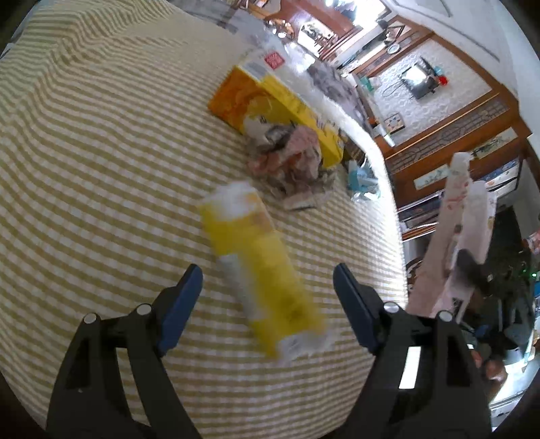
What margin of depth does the crumpled brownish paper wad at <287, 162> have over the yellow snack box at <260, 267>?
=> 3.5 centimetres behind.
camera to the pale blue wrapper at <363, 179> distance pls
=> I'd say 26.7 centimetres.
How far into the scene is the large yellow carton at <270, 105>, counting from the camera?
=> Somewhere near 16.3 centimetres.
Checking: how far is the pale blue wrapper at <363, 179> from the yellow snack box at <260, 267>?
=> I get 21.4 centimetres.
In this image, which is closer: the checked tablecloth at <101, 152> or pixel <153, 74>?
=> The checked tablecloth at <101, 152> is closer.
How far does the camera sit from pixel <106, 252>?
=> About 9.7 centimetres.
